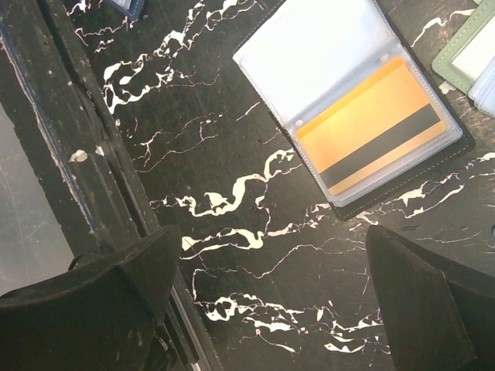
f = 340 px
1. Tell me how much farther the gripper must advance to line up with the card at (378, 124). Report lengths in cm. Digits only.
9
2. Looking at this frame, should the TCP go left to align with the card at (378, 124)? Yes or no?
No
